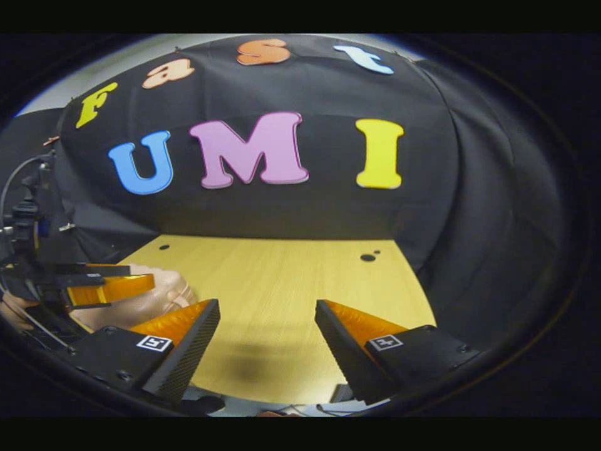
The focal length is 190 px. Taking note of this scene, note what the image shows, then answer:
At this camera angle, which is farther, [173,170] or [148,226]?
[148,226]

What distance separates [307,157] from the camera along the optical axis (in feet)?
1.90

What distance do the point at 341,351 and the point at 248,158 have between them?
0.63 metres

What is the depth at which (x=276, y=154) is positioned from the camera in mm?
572

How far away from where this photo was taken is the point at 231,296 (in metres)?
0.47

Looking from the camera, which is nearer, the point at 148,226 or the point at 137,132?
the point at 137,132

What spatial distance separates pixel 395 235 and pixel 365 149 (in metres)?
0.41

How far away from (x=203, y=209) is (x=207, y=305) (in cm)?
67.1

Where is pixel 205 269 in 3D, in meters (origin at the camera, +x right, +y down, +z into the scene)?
(-0.322, 0.171, 0.578)

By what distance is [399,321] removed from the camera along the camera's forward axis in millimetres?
371

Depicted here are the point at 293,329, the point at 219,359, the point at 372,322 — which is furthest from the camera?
the point at 293,329

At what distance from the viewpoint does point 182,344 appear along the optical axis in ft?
0.20

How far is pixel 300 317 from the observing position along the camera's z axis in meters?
0.41

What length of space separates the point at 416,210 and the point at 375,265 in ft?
1.06

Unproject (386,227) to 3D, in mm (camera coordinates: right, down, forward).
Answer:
(354, -1, 705)

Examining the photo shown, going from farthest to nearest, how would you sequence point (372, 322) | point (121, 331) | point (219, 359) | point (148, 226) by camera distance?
point (148, 226) > point (219, 359) > point (372, 322) > point (121, 331)

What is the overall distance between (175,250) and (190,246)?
0.232ft

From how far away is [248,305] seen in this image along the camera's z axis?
442 millimetres

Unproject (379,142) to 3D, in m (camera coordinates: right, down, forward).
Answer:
(0.288, -0.320, 0.532)

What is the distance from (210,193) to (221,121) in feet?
1.05

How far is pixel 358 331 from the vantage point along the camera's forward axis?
9.4 centimetres

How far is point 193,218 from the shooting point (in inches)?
28.24
